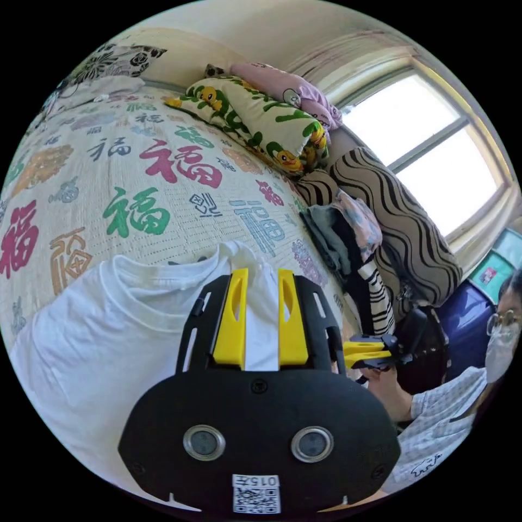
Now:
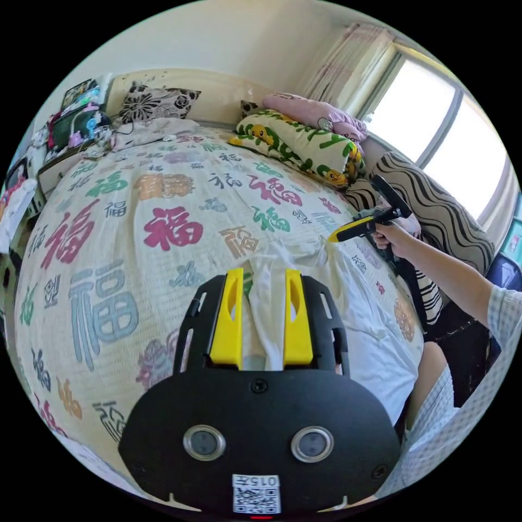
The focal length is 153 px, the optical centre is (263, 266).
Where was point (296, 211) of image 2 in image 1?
[200, 195]
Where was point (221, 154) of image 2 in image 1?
[141, 115]
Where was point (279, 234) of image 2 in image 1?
[135, 240]
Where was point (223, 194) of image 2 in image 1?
[90, 170]
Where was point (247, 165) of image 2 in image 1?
[165, 128]
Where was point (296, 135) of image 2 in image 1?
[250, 102]
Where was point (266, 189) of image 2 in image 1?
[168, 159]
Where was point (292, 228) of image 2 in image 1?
[172, 227]
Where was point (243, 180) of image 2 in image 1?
[138, 145]
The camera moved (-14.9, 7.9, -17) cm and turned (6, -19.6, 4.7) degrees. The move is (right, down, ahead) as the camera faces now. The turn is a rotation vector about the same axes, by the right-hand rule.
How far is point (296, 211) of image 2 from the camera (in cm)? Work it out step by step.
Same point in image 1: (200, 195)
Lens distortion: too large to triangulate
Depth ≈ 49.3 cm
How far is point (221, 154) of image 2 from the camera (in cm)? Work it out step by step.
Same point in image 1: (141, 115)
Lens distortion: too large to triangulate
Depth ≈ 61.7 cm
